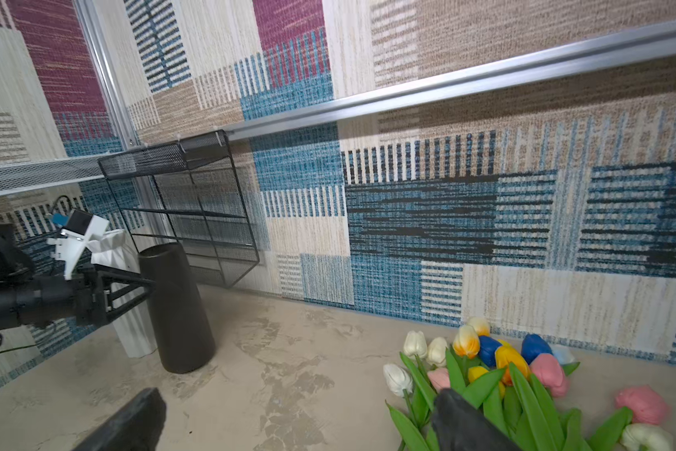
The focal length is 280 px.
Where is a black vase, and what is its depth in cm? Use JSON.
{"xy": [184, 341], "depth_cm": 50.3}
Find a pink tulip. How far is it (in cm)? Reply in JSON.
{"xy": [440, 376], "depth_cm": 37.5}
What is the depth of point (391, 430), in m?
0.36
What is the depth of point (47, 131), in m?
0.68
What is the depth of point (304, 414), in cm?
40.3
